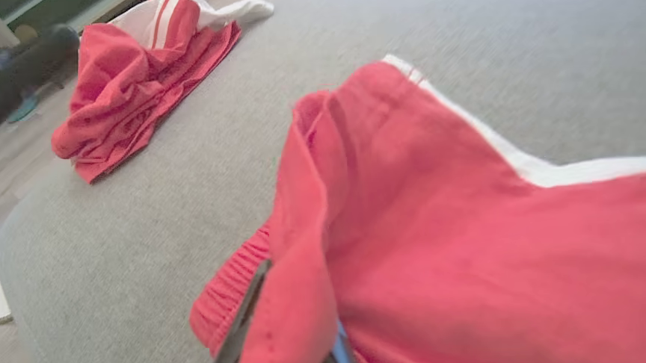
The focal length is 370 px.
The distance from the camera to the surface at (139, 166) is 11.9 in.
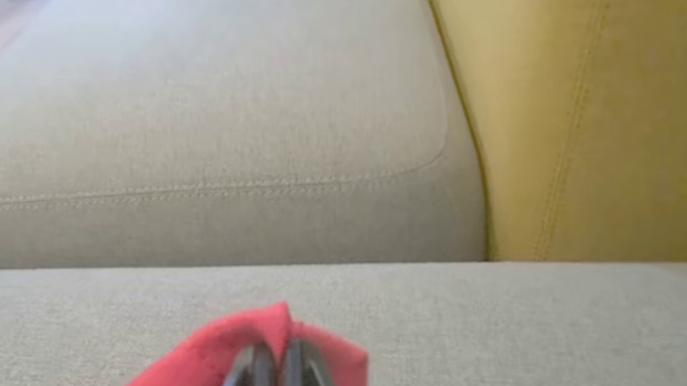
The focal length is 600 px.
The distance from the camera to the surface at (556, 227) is 18.0 in.
